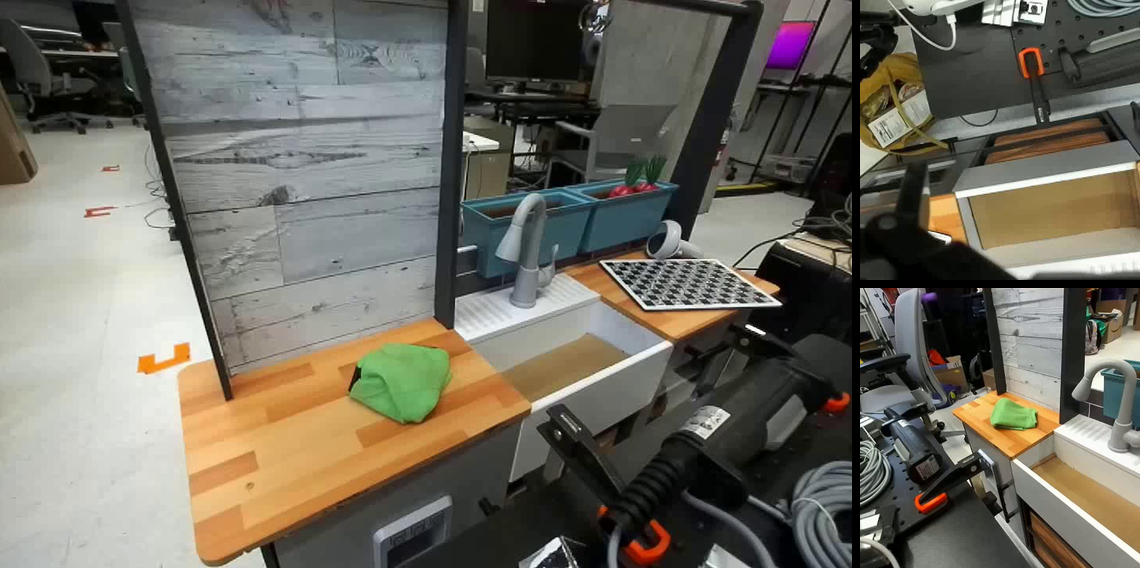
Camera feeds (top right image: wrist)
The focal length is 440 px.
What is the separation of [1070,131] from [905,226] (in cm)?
105.8

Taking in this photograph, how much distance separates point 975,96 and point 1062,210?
366mm

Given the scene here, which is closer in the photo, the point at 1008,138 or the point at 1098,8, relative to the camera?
the point at 1098,8

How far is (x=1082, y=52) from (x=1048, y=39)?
0.05 meters

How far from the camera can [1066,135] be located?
1.11 metres

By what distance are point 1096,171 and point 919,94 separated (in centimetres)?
56.7

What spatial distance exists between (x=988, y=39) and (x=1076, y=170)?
31.2cm

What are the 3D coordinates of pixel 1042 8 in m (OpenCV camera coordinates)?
(0.059, -0.184, 0.616)

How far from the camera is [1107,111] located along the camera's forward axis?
1.26 metres

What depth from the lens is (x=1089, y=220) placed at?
91.3 cm

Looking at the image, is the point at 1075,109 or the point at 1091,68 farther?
the point at 1075,109

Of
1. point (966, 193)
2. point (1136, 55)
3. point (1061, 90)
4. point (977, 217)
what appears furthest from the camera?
point (977, 217)

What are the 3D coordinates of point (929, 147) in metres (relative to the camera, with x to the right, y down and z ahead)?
(-0.207, 0.022, 1.272)

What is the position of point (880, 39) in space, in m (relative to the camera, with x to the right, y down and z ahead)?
(-0.168, -0.141, 0.608)

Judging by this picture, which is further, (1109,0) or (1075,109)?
(1075,109)

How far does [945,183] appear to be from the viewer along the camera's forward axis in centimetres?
93.0

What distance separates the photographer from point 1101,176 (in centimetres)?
87.9

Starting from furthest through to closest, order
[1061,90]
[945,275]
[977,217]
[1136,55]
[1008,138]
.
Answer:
[1008,138] > [977,217] > [1061,90] > [1136,55] > [945,275]

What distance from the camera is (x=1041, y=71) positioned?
63.4 centimetres

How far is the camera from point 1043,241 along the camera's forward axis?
0.93 m

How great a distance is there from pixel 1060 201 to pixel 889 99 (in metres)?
0.57

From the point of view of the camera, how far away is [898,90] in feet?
3.95

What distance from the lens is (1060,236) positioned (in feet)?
3.06
